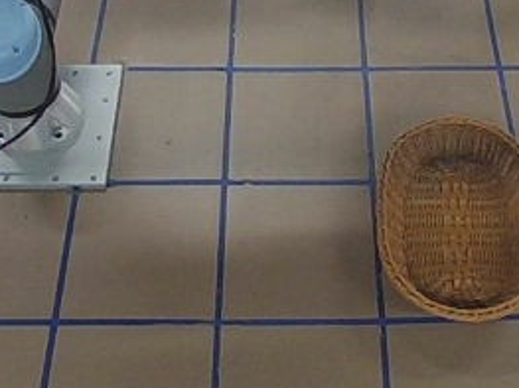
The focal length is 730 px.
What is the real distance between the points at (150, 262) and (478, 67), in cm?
67.0
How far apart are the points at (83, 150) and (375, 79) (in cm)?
51.6
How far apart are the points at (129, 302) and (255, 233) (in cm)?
21.7
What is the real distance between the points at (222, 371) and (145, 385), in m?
0.109
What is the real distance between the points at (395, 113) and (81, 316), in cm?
61.2
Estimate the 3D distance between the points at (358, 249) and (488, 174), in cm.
24.7
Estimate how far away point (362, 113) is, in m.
1.255
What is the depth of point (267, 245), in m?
1.128
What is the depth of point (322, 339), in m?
1.052
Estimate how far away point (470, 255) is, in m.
1.092
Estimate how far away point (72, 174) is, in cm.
117.7
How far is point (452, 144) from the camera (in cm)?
118.2
